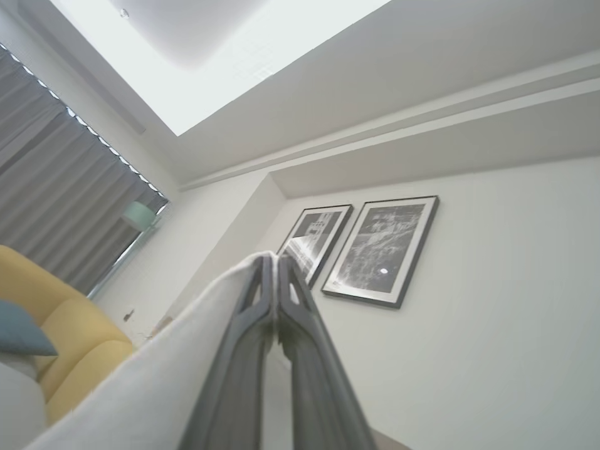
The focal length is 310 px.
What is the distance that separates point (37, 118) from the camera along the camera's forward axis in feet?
9.242

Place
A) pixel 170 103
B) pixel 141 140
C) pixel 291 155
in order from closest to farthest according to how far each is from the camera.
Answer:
pixel 291 155
pixel 170 103
pixel 141 140

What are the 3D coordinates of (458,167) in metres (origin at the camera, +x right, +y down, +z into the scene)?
(0.779, -0.282, 1.585)

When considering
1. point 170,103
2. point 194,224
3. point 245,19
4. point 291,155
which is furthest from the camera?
point 170,103

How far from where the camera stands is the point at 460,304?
1134 millimetres

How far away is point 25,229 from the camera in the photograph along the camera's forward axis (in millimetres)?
2713

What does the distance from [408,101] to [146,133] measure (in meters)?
2.768

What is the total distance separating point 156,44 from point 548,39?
2.557 meters

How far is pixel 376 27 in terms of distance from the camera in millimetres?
1523

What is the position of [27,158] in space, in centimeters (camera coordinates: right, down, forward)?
(-267.7, -66.2, 275.8)

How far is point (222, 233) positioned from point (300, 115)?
0.974 metres

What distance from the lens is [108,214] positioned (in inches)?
128.44

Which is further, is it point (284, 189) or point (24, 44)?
point (24, 44)

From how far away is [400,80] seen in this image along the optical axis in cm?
166.5

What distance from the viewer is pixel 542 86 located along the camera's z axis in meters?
1.268

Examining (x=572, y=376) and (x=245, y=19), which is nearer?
(x=572, y=376)

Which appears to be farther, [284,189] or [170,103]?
[170,103]

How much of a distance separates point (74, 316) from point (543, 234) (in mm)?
2410

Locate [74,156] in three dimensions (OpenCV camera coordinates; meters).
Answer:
(-2.393, -0.731, 3.049)

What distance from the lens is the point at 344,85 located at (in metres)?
1.825

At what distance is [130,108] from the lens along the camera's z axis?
302.3 cm

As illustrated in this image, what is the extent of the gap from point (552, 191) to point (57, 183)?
3.870m

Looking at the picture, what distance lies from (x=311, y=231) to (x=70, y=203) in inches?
106.46
